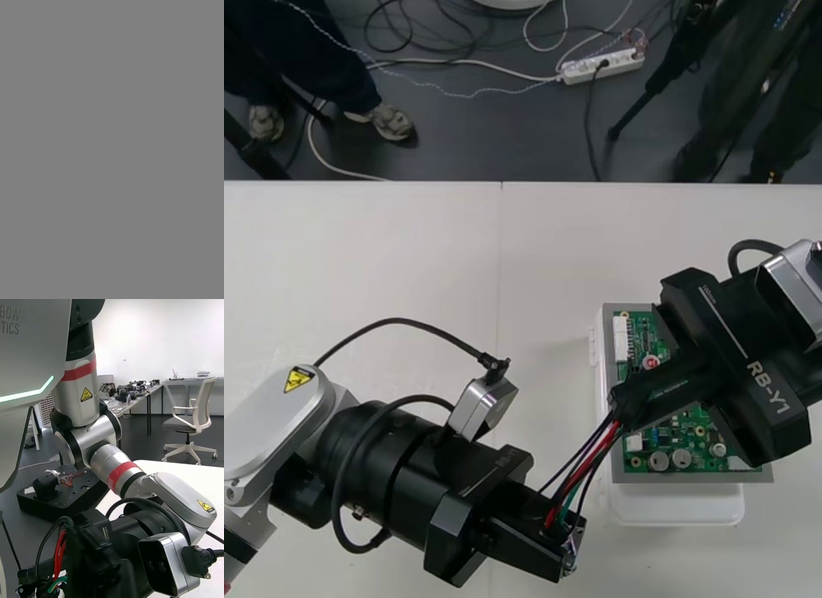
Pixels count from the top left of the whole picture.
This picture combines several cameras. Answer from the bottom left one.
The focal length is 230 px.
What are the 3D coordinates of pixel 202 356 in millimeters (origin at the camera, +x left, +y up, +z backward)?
(-1644, 1663, -4248)

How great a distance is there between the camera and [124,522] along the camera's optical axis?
25.5cm

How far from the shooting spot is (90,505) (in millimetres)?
2020

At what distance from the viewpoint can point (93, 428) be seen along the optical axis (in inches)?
17.07

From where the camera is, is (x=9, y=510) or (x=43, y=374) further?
(x=9, y=510)

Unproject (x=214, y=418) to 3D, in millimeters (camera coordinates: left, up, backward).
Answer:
(-1997, 587, -4563)

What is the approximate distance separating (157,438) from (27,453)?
1963 mm

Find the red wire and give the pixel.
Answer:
(61,551)

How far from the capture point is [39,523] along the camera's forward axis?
5.973 ft

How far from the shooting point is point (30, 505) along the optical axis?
1882mm

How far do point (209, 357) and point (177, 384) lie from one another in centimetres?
70.6

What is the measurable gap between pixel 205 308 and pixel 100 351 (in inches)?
81.59

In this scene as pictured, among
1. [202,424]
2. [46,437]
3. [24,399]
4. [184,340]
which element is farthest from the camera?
[184,340]

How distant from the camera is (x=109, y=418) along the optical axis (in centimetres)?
44.7

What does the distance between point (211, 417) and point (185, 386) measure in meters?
0.821

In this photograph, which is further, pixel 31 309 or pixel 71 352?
pixel 71 352

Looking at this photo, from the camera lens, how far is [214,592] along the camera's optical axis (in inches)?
18.86

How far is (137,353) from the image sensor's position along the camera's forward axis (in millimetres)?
4654
